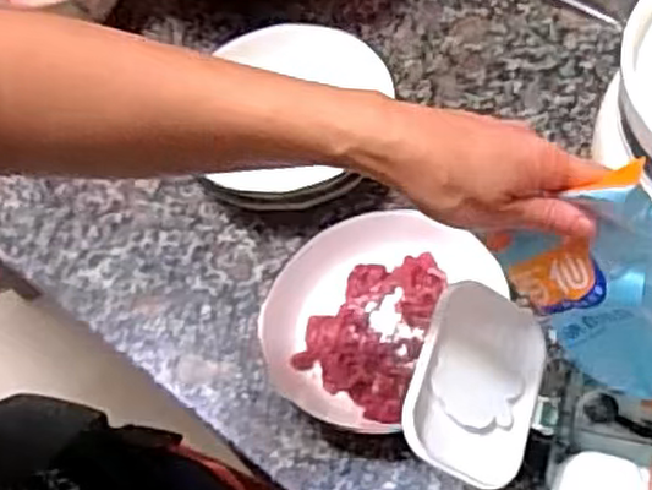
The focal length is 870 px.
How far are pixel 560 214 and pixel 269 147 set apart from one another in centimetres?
14.3

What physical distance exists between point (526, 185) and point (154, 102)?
0.562 feet

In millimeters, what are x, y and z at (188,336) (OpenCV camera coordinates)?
(-97, 68, 675)

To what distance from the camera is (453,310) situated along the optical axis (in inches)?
19.77

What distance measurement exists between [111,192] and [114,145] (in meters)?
0.361

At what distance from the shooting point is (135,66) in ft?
1.337

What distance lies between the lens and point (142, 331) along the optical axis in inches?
27.05

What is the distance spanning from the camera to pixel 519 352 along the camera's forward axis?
515 mm

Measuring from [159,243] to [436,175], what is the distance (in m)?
0.375

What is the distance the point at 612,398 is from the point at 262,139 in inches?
12.11

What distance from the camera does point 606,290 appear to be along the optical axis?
43.2cm

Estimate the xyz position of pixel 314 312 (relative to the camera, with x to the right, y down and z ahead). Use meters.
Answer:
(-0.007, 0.050, 0.649)

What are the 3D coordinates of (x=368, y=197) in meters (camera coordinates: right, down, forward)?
(0.036, -0.037, 0.711)

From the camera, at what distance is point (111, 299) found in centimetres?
71.0

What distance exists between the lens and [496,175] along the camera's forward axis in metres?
0.406

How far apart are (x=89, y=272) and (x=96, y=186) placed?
3.17 inches

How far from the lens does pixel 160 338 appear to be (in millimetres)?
679

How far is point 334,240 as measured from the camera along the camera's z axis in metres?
0.660
